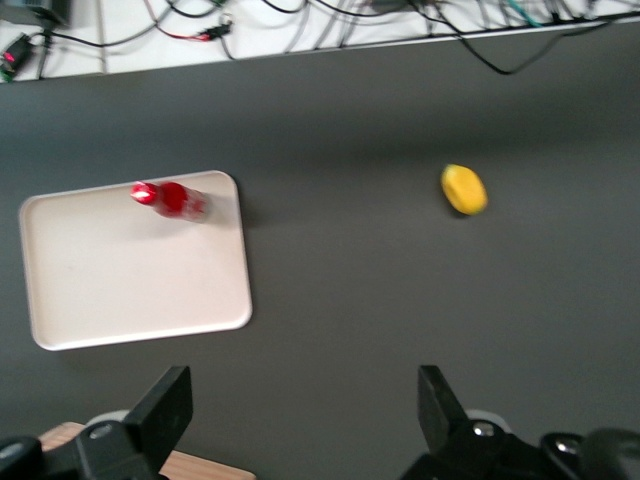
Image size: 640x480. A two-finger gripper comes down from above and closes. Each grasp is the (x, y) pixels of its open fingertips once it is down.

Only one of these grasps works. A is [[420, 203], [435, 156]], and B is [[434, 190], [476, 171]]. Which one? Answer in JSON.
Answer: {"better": "B", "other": "misses"}

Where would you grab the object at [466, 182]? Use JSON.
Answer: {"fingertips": [[455, 164], [456, 217]]}

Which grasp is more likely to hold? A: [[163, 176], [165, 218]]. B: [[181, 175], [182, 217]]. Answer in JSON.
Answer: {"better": "A", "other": "misses"}

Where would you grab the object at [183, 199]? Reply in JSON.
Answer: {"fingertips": [[157, 172], [167, 222]]}

